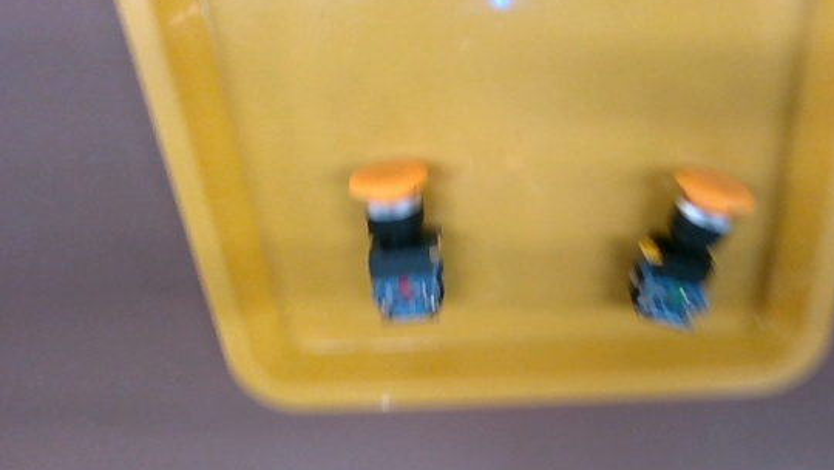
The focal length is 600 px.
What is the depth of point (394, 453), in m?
0.393
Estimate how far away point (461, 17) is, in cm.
28.0
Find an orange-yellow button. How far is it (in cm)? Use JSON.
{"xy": [712, 190], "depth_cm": 29.5}
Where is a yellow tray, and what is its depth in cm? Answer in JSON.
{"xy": [561, 54], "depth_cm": 28.7}
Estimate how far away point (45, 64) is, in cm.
29.2
